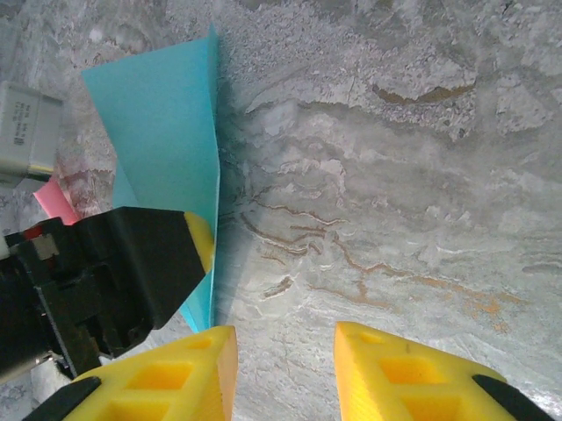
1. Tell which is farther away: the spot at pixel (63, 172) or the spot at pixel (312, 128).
The spot at pixel (63, 172).
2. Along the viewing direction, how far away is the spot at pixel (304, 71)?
172 mm.
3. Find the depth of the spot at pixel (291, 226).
182 mm.
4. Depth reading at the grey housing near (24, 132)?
152 mm.
